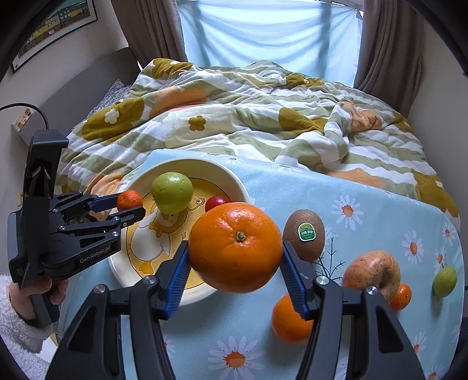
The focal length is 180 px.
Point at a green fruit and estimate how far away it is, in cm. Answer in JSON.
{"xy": [171, 190], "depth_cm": 20.3}
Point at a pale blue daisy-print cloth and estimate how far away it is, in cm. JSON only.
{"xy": [220, 337], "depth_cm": 15.8}
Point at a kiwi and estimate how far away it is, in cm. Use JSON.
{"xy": [307, 240], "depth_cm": 17.3}
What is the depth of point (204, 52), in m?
1.064
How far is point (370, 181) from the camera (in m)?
0.401
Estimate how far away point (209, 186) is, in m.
0.255
